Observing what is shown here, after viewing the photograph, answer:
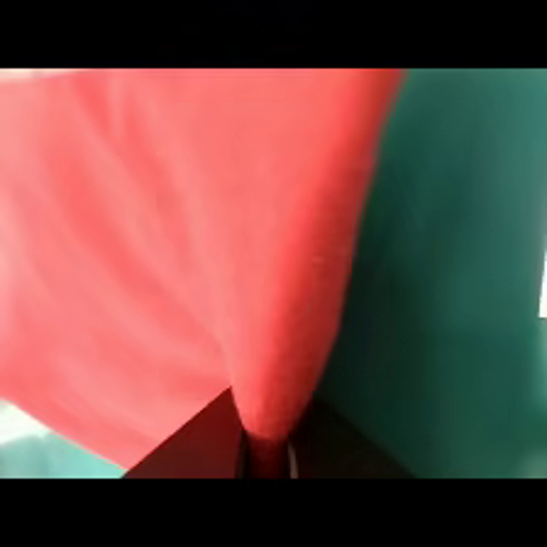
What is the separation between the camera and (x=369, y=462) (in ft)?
0.36

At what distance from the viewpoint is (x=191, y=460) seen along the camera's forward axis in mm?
111

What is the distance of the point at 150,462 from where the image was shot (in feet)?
0.36

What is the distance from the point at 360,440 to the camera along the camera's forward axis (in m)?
0.12

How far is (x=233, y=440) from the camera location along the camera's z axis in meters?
0.12
